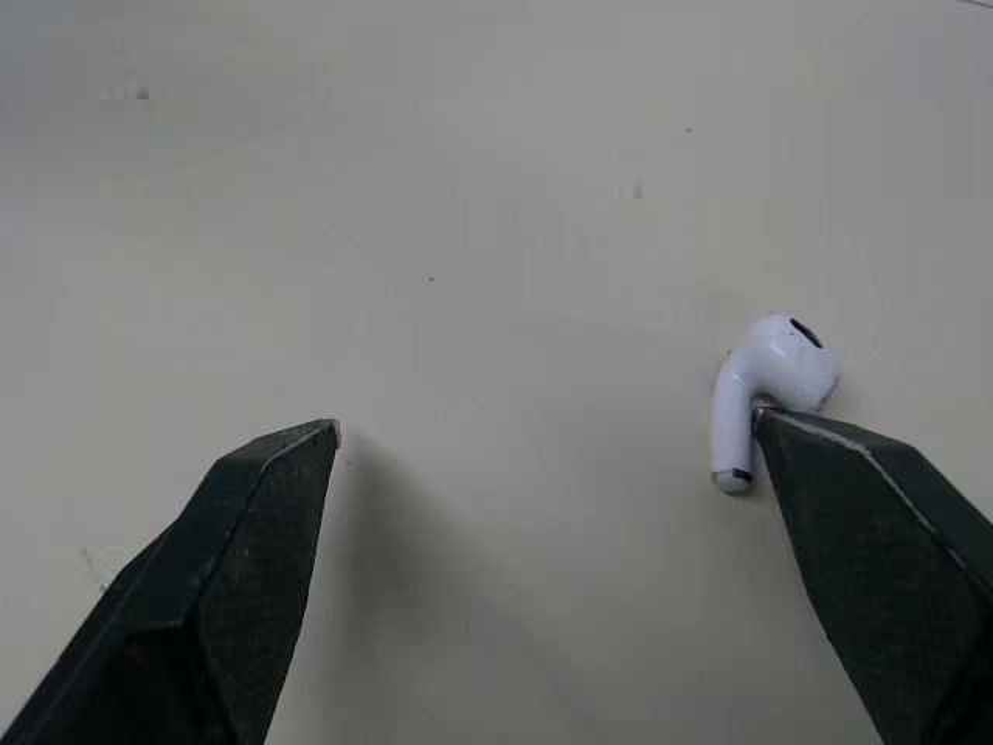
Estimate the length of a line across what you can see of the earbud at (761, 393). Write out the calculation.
Physical span: about 2.5 cm
Edges: (711, 448), (815, 337)
Apparent span = sqrt((815 - 711)^2 + (448 - 337)^2) = 152 px
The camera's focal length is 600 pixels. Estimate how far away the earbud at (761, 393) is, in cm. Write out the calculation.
Distance from the camera = focal length * physical span / apparent span = 600 * 2.5 / 152 = 9.9 cm
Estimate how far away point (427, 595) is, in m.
0.097
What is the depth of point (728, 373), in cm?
10.1
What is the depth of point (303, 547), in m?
0.084
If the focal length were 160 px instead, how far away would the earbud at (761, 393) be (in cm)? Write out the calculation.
Distance from the camera = focal length * physical span / apparent span = 160 * 2.5 / 152 = 2.6 cm
